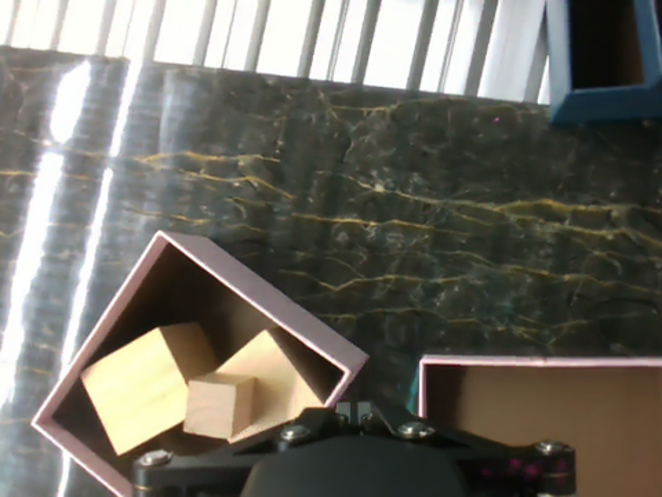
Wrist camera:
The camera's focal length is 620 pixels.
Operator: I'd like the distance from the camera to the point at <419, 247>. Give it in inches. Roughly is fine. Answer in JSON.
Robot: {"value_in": 17}
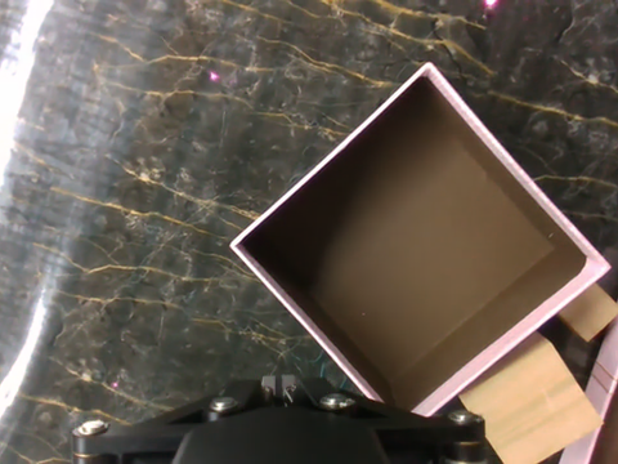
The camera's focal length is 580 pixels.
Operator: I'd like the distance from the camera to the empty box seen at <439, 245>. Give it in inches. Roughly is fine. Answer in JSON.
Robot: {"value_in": 15}
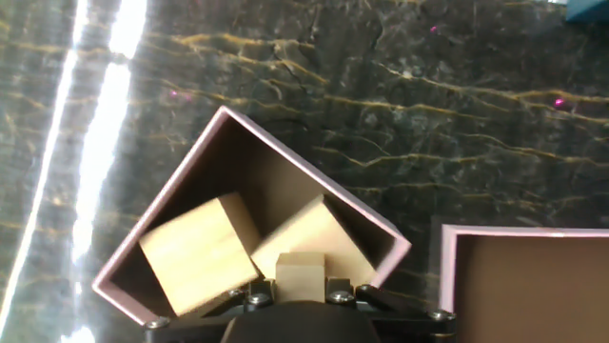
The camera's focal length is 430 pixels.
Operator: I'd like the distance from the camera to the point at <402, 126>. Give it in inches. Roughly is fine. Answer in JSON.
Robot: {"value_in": 13}
